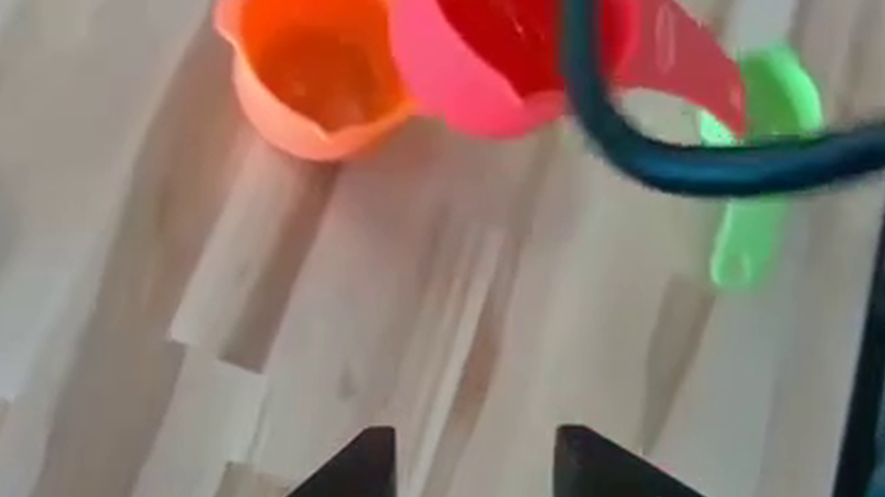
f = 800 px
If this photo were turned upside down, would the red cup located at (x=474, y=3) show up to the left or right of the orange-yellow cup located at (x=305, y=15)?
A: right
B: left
B: left
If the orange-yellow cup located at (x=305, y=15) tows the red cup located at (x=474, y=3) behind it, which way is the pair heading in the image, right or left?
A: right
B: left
B: left
